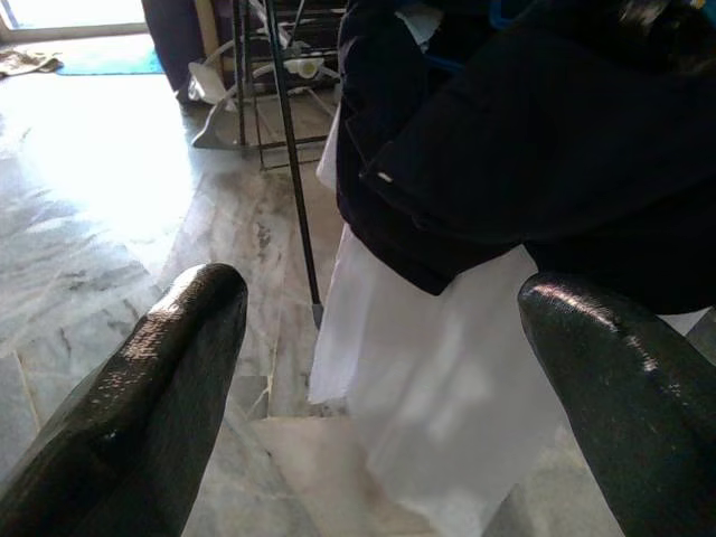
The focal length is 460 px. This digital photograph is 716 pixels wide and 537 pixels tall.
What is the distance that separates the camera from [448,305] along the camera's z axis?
515 millimetres

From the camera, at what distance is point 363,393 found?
2.373 ft

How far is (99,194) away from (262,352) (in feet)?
2.563

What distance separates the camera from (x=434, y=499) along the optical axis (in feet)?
2.425

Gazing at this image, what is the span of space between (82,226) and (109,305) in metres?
0.334

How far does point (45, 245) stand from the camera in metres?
1.164

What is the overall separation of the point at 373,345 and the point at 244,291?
0.551 meters

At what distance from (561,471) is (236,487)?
1.894ft

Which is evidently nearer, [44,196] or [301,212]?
[301,212]

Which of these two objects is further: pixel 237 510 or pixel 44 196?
pixel 44 196

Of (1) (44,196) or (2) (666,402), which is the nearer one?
(2) (666,402)

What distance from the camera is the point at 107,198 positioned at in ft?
4.338

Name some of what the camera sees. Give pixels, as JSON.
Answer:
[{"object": "garment", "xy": [526, 147]}]

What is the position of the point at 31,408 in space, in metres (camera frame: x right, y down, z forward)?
(-0.613, 0.266, 0.846)

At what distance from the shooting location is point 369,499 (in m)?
0.764

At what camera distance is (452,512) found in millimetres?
723

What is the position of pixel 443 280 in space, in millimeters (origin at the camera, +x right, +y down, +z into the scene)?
(84, 15, 477)

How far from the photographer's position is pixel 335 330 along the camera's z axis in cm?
64.2
